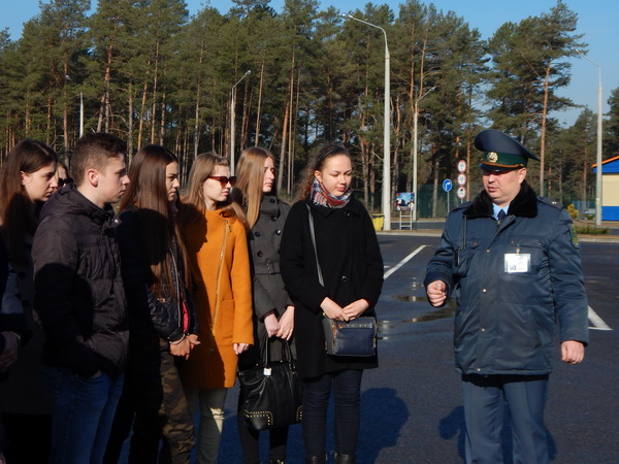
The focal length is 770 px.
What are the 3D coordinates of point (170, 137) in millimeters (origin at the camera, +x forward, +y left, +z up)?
(75250, 13639, 9279)

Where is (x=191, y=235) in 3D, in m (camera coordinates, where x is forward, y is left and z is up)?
(4.42, 0.68, -0.02)

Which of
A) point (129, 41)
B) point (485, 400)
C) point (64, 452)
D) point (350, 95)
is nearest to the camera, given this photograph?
point (64, 452)

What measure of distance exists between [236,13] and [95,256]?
7820 centimetres

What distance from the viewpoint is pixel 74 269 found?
3264mm

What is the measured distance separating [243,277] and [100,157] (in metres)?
1.25

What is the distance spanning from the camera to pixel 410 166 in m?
69.5

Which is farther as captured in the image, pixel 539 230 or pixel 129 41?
pixel 129 41

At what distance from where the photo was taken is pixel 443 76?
67188 mm

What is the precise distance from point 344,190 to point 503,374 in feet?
4.57

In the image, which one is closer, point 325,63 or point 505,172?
point 505,172

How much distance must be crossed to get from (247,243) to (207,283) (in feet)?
1.16

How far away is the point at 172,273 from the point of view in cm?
395

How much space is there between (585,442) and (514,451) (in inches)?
58.1

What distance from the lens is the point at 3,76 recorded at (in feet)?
249

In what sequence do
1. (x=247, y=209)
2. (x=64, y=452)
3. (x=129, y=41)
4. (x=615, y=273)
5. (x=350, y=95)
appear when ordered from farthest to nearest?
1. (x=350, y=95)
2. (x=129, y=41)
3. (x=615, y=273)
4. (x=247, y=209)
5. (x=64, y=452)

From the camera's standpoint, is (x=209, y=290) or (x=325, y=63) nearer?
(x=209, y=290)

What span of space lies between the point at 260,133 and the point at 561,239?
7583 cm

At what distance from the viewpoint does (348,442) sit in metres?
4.36

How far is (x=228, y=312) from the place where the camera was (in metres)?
4.39

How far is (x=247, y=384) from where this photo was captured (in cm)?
450

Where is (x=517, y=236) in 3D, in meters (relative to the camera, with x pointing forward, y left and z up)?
(3.85, -1.04, -0.02)

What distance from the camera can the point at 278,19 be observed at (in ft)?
214
